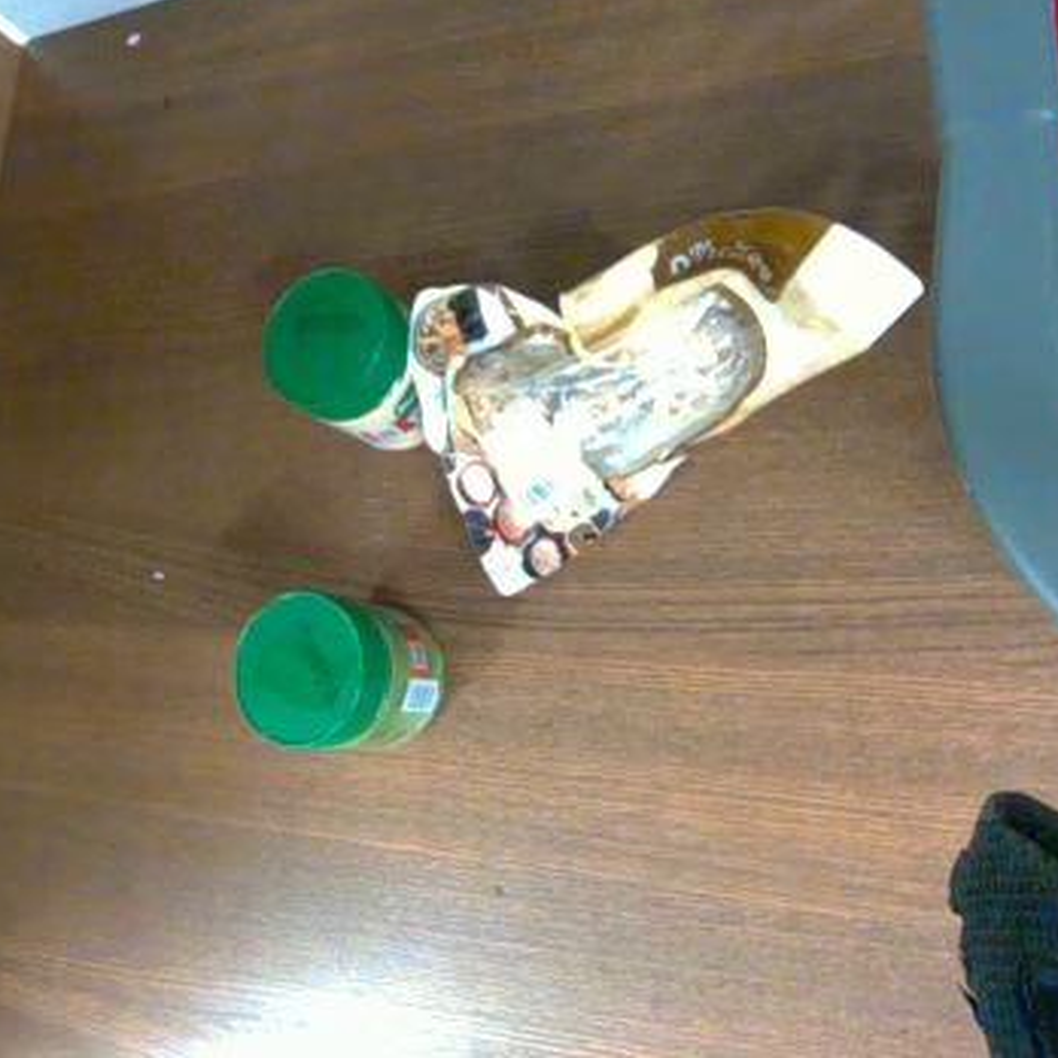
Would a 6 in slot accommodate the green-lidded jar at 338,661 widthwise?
Yes
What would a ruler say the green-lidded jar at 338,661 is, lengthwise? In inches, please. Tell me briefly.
The longest side of the green-lidded jar at 338,661 is approximately 3.7 in.
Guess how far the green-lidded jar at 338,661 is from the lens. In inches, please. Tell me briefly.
The estimated depth of the green-lidded jar at 338,661 from the camera is 16.2 in.
